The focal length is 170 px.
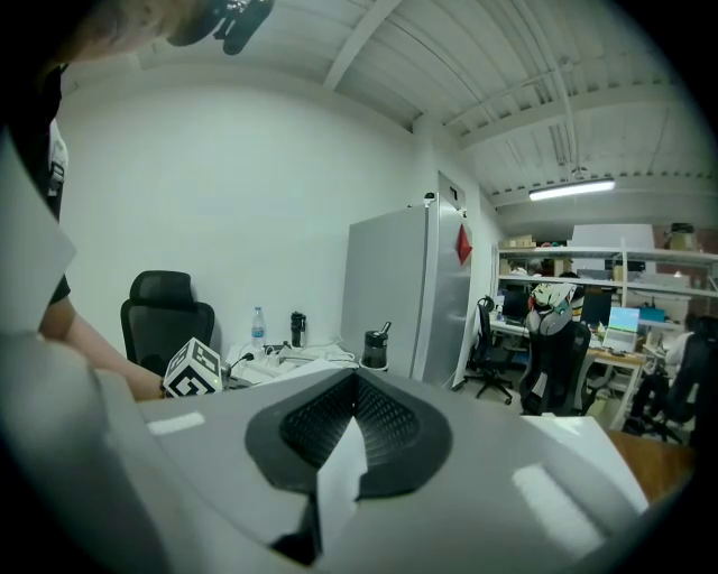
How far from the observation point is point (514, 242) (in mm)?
2000

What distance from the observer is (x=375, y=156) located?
1.142 m

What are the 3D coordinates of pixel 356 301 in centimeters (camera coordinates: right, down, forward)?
(-1.2, 8.7, 90.0)

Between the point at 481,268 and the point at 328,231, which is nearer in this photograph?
the point at 328,231

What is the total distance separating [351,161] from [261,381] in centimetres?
138.5

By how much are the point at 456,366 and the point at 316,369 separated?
94.3 cm

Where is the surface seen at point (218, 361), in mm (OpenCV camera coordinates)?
(-229, 126, 215)

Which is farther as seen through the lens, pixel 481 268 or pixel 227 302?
pixel 481 268

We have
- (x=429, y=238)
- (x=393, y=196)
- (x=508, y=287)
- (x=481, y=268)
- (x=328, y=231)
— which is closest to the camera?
(x=429, y=238)

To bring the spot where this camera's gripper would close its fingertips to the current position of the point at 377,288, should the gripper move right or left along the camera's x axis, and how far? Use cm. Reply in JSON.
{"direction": "right", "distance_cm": 9.5}

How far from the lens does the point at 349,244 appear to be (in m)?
0.969

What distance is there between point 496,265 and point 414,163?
6.952 ft

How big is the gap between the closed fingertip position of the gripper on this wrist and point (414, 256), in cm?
59.7

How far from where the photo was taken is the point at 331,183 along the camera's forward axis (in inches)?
39.14

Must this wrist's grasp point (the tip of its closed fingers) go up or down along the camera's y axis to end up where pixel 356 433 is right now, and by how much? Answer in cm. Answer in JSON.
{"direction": "down", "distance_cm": 9.9}

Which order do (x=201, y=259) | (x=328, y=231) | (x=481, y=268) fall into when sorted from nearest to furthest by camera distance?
(x=201, y=259)
(x=328, y=231)
(x=481, y=268)

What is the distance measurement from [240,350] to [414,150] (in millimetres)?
2073

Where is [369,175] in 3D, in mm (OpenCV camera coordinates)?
(83, -814, 1128)

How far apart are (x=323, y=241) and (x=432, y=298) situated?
716 mm

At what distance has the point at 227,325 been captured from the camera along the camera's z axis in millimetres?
761

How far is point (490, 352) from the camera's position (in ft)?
4.771

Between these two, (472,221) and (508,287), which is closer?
(472,221)

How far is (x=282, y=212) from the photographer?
868 millimetres

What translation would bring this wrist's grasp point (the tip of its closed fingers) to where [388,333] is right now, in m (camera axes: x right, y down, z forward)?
(0.138, 0.159, 0.605)

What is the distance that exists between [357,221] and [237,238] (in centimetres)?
74.0

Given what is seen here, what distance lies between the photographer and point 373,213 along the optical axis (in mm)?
1162

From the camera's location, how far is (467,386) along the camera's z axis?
1659 mm
